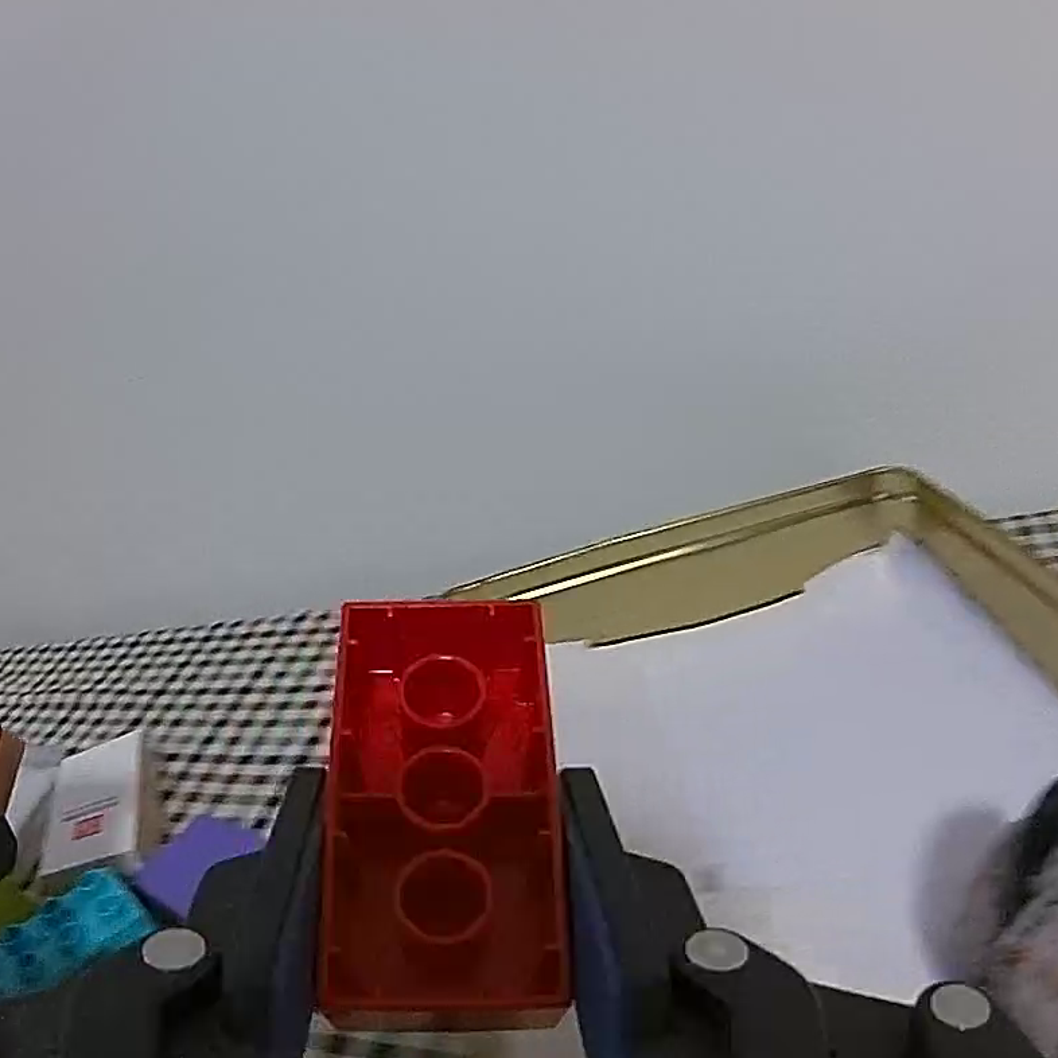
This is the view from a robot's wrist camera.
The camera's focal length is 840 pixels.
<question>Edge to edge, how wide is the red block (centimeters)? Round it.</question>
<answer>I'd estimate 3cm.</answer>
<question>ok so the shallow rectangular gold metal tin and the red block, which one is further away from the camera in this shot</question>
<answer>The farther one is the shallow rectangular gold metal tin.</answer>
